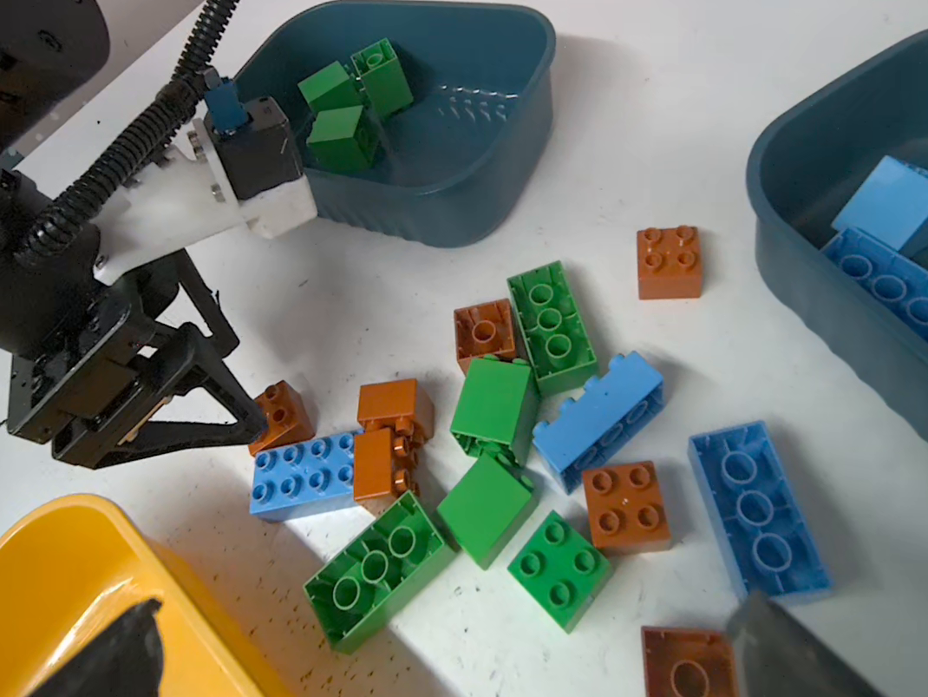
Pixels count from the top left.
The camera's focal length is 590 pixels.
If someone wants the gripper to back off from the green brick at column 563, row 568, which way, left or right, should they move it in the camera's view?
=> Left
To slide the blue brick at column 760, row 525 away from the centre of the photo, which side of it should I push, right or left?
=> Left
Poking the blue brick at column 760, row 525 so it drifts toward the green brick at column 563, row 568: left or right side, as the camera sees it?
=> Right
